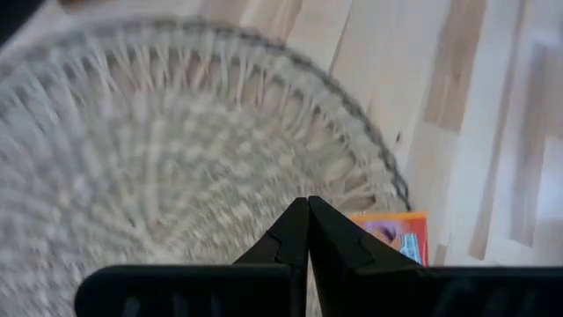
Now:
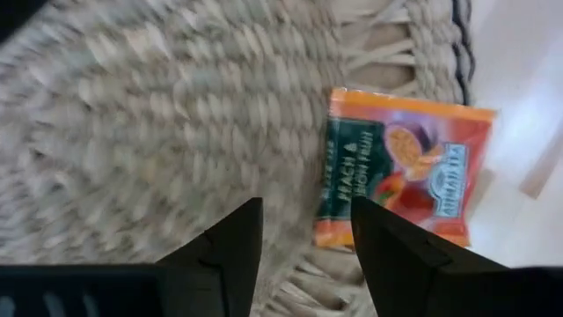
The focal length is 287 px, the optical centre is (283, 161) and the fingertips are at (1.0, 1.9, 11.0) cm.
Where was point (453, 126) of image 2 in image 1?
[404, 224]
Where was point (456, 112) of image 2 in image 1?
[404, 216]
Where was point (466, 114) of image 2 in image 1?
[410, 216]
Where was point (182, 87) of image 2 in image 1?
[258, 229]
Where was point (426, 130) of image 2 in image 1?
[388, 230]
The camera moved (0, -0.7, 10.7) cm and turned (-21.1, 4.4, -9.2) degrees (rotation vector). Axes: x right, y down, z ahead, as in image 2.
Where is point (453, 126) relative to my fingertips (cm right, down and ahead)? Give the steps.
Match in image 1: (404, 224)
Lens distortion: small
Without the rotation = (404, 224) rotated by (21.1, -4.4, 9.2) degrees = (374, 133)
Disparity in x = 374 - 453 = -79 px
Pixels from centre = 374 - 283 = 91 px
Depth = (focal length · move right - pixels from centre · move ahead) / disparity = (287 · 0 - 91 · 10.7) / (-79) = (0 - 973.7) / (-79) = -973.7 / (-79) = 12.3 cm
Right of the camera = (x - centre x) · depth / focal length = (453 - 283) · 12.3 / 287 = 7.3 cm
Down from the camera = (y - centre y) · depth / focal length = (126 - 161) · 12.3 / 287 = -1.5 cm
From the fingertips = (right, down, depth) - fingertips = (7.3, -1.5, 12.3) - (1.0, 1.9, 11.0) = (6.3, -3.4, 1.3) cm
Would closing now pinch that exact spot? no
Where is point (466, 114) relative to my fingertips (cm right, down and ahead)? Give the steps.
Match in image 1: (410, 216)
Lens distortion: small
Without the rotation = (410, 216) rotated by (21.1, -4.4, 9.2) degrees = (381, 127)
Disparity in x = 381 - 466 = -85 px
Pixels from centre = 381 - 283 = 98 px
Depth = (focal length · move right - pixels from centre · move ahead) / disparity = (287 · 0 - 98 · 10.7) / (-85) = (0 - 1048.6) / (-85) = -1048.6 / (-85) = 12.3 cm
Right of the camera = (x - centre x) · depth / focal length = (466 - 283) · 12.3 / 287 = 7.8 cm
Down from the camera = (y - centre y) · depth / focal length = (114 - 161) · 12.3 / 287 = -2.0 cm
From the fingertips = (right, down, depth) - fingertips = (7.8, -2.0, 12.3) - (1.0, 1.9, 11.0) = (6.8, -3.9, 1.3) cm
Would closing now pinch that exact spot? no
